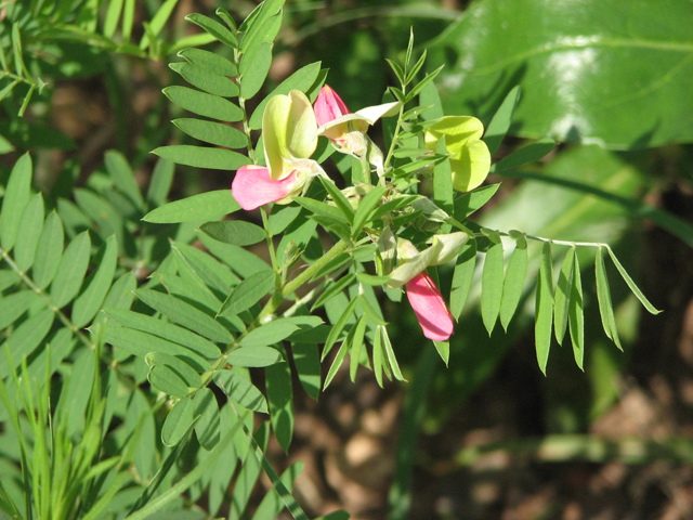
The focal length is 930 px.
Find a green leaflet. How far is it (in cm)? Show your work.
Location: (544, 308)
Opposite edges: (541, 371), (547, 242)
Apparent size = sqrt((547 - 541)^2 + (371 - 242)^2) = 129 px
Real size ≈ 2.3 cm
Depth = focal length * real size / apparent size = 930 * 2.3 / 129 = 16.6 cm
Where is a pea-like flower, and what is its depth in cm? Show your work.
Location: (280, 154)
Opposite edges: (255, 208), (305, 96)
Apparent size = sqrt((305 - 255)^2 + (208 - 96)^2) = 123 px
Real size ≈ 2.1 cm
Depth = focal length * real size / apparent size = 930 * 2.1 / 123 = 15.9 cm
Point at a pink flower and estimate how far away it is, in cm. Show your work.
Location: (429, 308)
Opposite edges: (416, 275), (444, 340)
Apparent size = sqrt((444 - 416)^2 + (340 - 275)^2) = 71 px
Real size ≈ 1.2 cm
Depth = focal length * real size / apparent size = 930 * 1.2 / 71 = 15.7 cm
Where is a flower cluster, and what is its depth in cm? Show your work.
Location: (355, 142)
Opposite edges: (266, 109), (459, 250)
Apparent size = sqrt((459 - 266)^2 + (250 - 109)^2) = 239 px
Real size ≈ 4.1 cm
Depth = focal length * real size / apparent size = 930 * 4.1 / 239 = 16.0 cm
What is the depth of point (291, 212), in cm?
17.6
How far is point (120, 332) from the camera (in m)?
0.171
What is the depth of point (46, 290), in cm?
20.1
